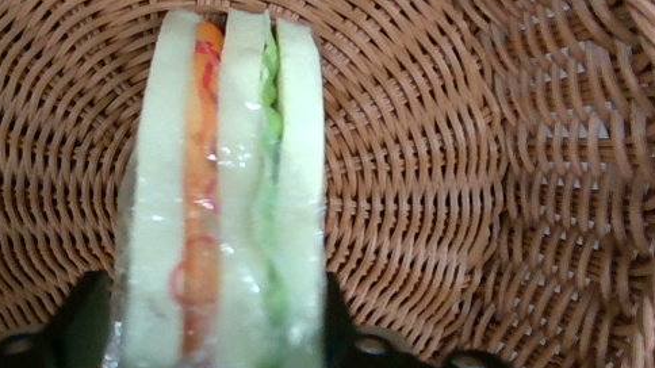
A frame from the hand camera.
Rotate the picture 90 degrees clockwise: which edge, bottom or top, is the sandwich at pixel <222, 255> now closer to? top
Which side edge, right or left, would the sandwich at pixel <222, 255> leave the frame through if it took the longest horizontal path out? right
